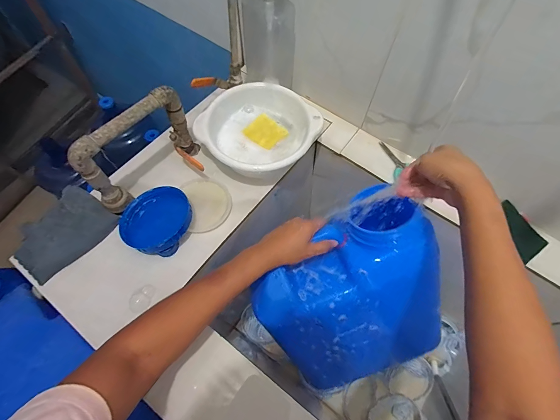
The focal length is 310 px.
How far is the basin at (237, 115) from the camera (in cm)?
59.2
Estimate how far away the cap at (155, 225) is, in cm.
53.3
